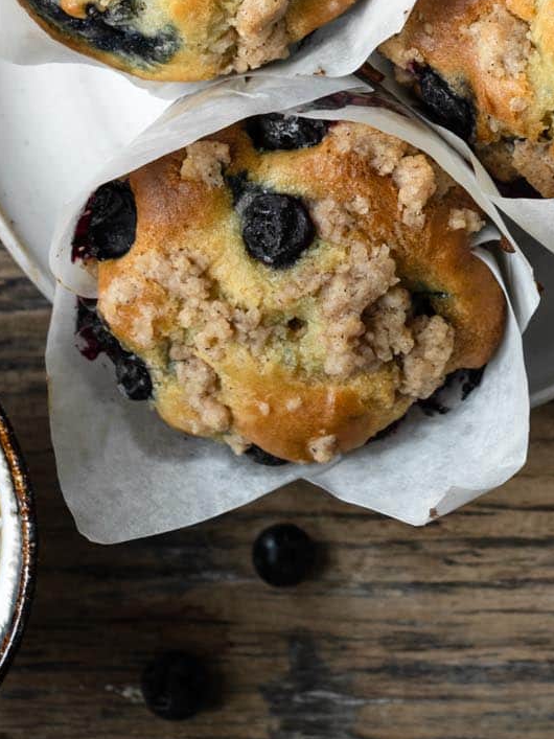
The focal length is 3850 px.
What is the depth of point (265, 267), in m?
0.660
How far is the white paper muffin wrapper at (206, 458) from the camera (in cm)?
67.1
